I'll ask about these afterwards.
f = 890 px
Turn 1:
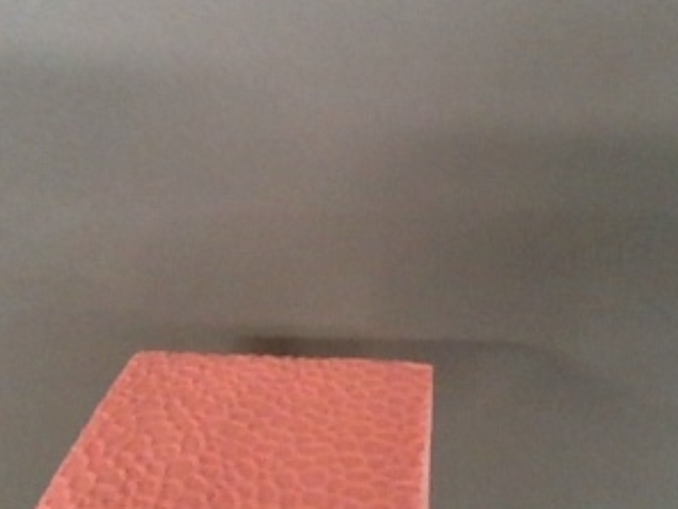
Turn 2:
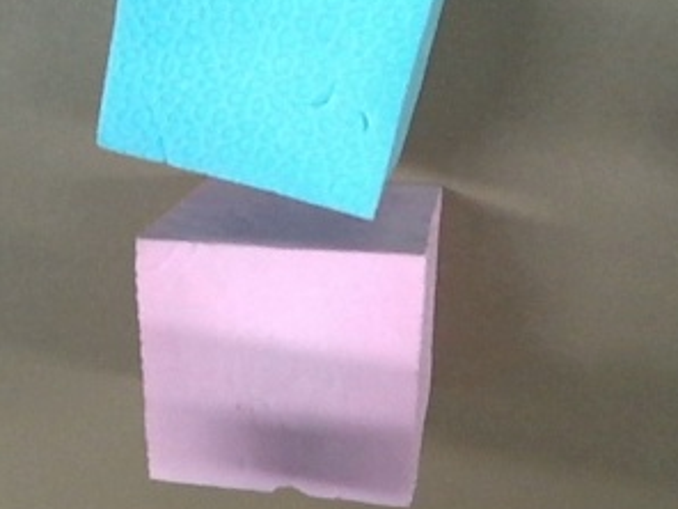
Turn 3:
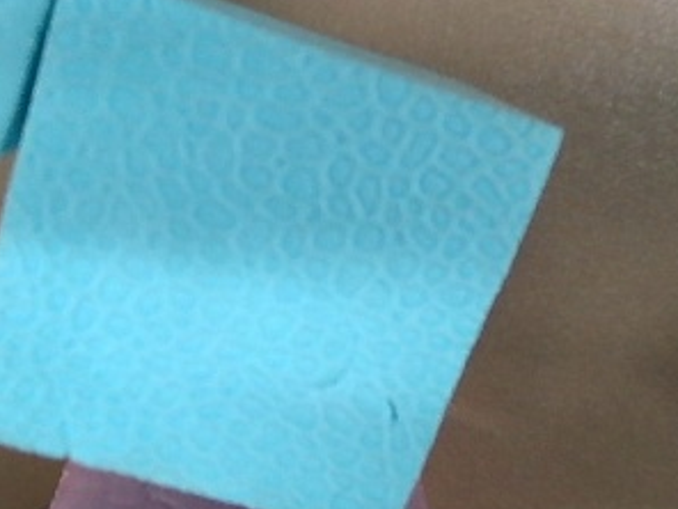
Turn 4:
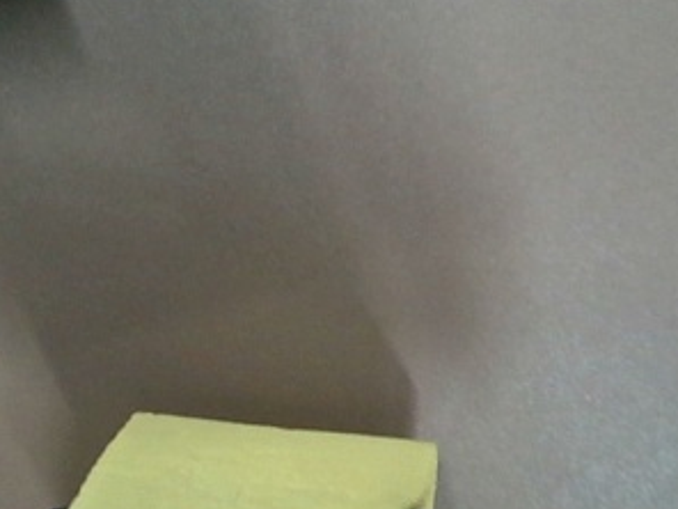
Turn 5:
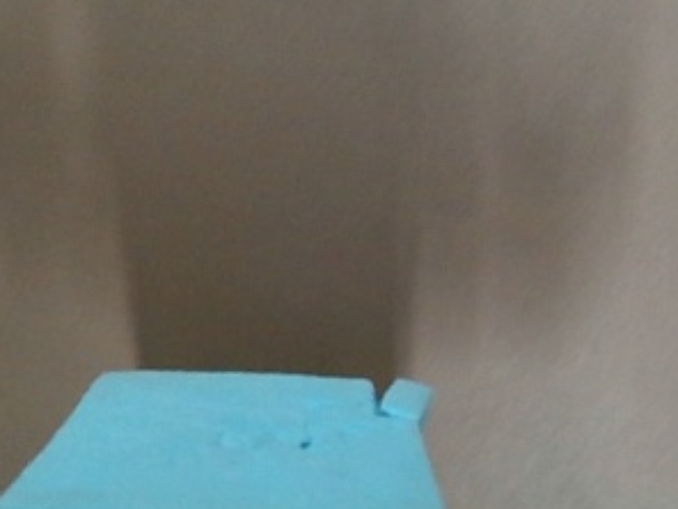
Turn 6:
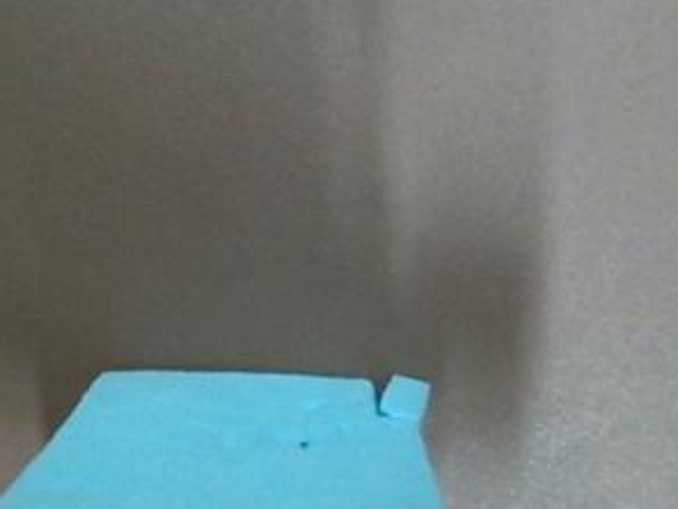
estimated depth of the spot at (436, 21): 15.7 cm.
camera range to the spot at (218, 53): 15.9 cm.
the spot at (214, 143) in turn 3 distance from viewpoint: 10.0 cm.
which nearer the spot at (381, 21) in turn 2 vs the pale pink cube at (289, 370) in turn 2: The spot at (381, 21) in turn 2.
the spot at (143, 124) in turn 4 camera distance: 18.7 cm.
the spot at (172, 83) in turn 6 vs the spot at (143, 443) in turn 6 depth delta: 3.4 cm.
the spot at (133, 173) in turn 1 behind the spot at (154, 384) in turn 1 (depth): 3.0 cm.
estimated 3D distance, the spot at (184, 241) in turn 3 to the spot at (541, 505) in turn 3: 12.0 cm.
